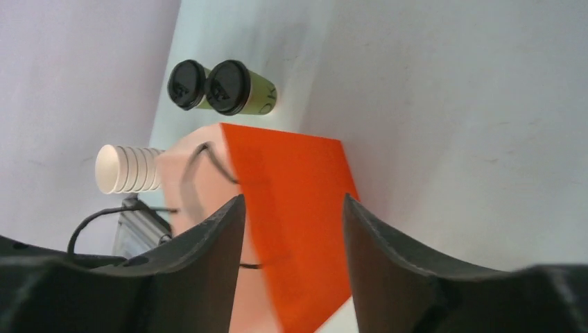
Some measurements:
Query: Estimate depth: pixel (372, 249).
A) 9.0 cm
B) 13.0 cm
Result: A
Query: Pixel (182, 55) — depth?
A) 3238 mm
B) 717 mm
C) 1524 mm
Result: B
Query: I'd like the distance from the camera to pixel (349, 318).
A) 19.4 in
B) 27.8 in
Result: A
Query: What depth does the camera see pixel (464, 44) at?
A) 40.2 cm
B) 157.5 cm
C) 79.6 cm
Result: A
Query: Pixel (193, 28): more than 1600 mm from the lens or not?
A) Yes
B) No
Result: B
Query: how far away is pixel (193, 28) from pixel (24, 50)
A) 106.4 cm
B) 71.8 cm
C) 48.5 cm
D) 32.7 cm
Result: D
